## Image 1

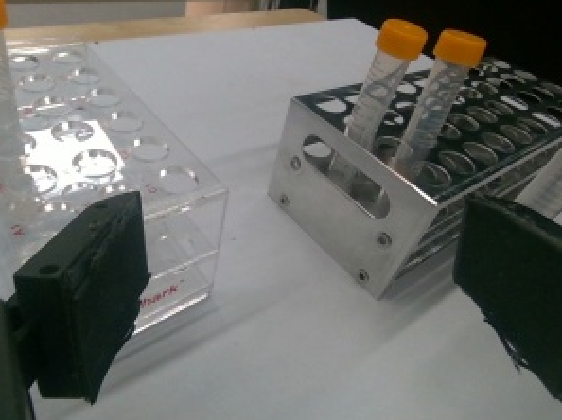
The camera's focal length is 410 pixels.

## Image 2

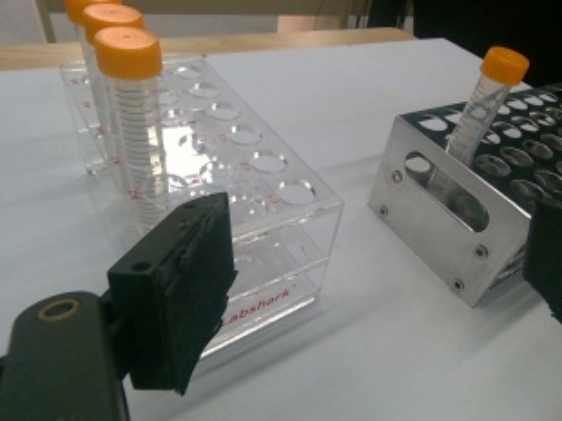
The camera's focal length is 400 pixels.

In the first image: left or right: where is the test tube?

right

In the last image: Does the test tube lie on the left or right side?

left

